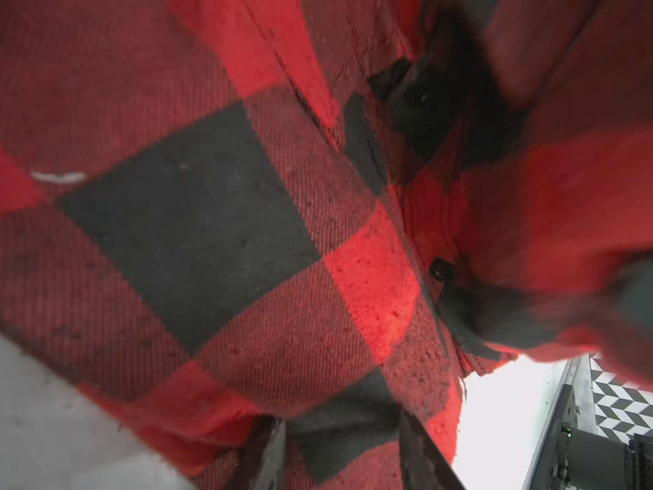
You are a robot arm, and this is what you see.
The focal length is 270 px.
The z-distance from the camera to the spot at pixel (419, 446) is 0.07 m.
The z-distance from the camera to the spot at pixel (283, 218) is 0.08 m.
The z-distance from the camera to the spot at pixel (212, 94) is 0.06 m.
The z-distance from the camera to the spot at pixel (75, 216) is 0.05 m.
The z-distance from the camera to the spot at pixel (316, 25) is 0.08 m.
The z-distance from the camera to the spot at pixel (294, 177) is 0.08 m.
